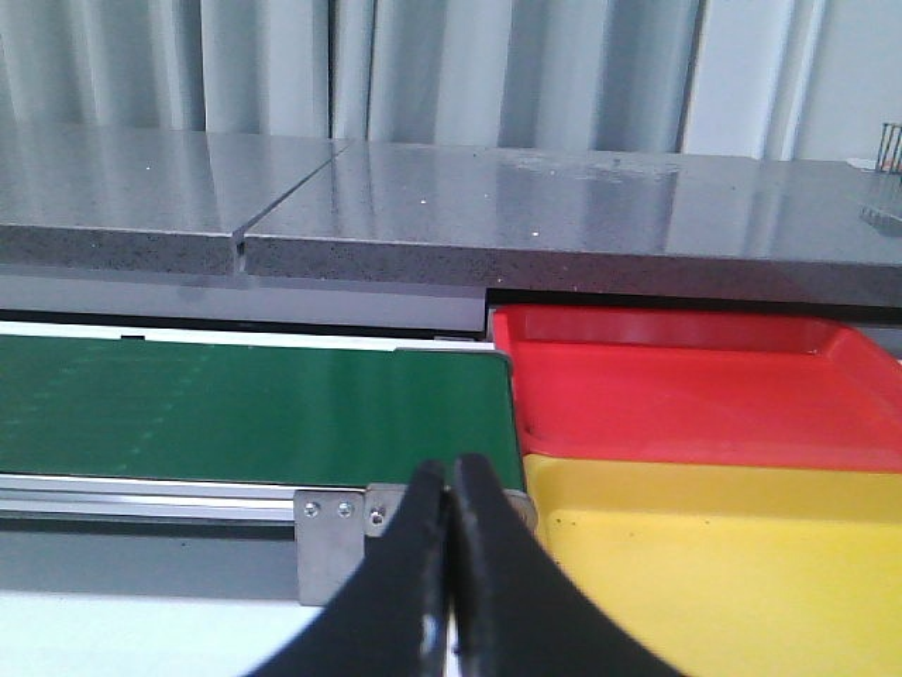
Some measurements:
What is the lateral distance, with direction, from the gripper tips to the yellow tray near x=734, y=566? Use a full sentence.
Answer: I need to move sideways to line up with the yellow tray near x=734, y=566, and the move is 15.3 cm to the right.
How far forward is the yellow tray near x=734, y=566, measured from the fingertips along where the gripper points? Use a full sentence.
Answer: In the pointing direction, the distance still to close between the jaws and the yellow tray near x=734, y=566 is 21.4 cm.
For alignment with the yellow tray near x=734, y=566, how much vertical motion in the tool frame does the gripper need? Use a full sentence.
Answer: According to the wrist camera, the yellow tray near x=734, y=566 sits relative to the claw's center line at 18.8 cm down.
